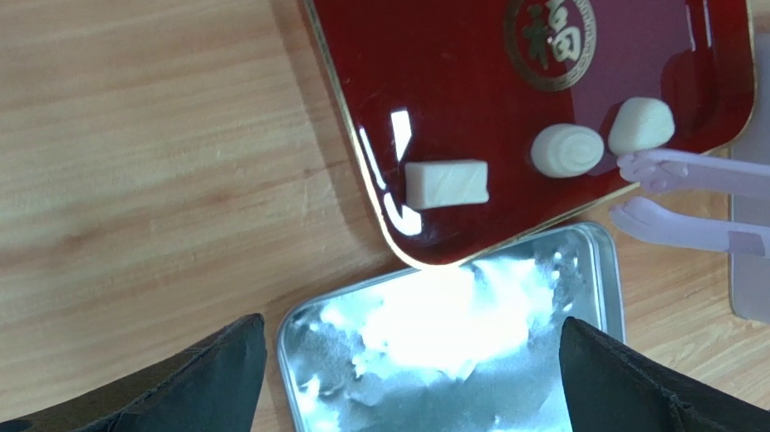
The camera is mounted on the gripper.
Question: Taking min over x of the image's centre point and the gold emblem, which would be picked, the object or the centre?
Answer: the centre

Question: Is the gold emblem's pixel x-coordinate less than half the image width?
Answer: no

